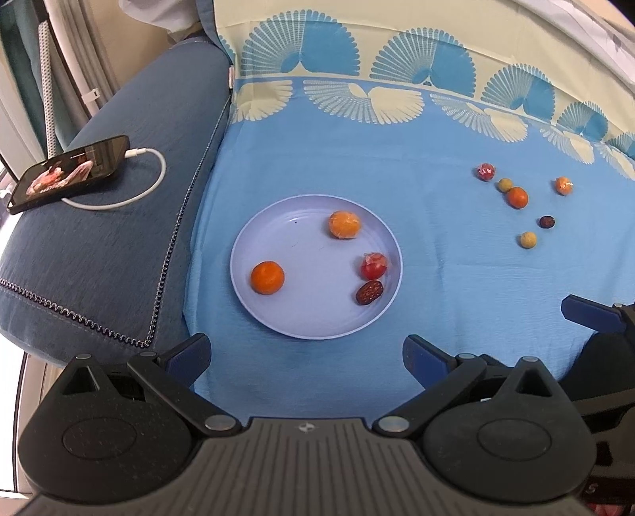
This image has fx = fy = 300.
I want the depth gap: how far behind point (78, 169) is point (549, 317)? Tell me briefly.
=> Estimated 3.1 inches.
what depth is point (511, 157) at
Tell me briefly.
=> Close to 18.8 inches.
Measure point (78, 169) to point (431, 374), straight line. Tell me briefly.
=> My estimate is 13.5 inches.
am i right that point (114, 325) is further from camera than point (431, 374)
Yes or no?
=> yes
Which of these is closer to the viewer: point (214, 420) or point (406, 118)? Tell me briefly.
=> Point (214, 420).
